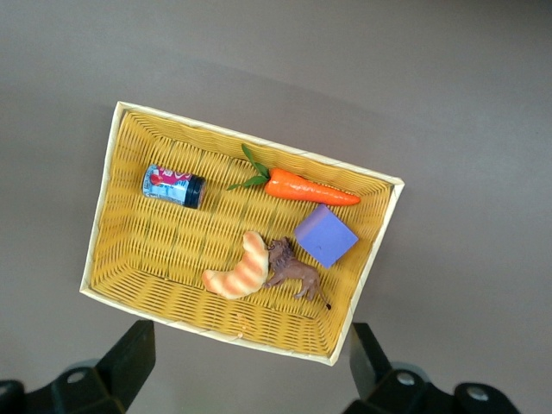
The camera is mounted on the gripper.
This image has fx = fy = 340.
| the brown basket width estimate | 0.38 m |
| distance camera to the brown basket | 0.52 m |
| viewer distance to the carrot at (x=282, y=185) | 0.47 m |
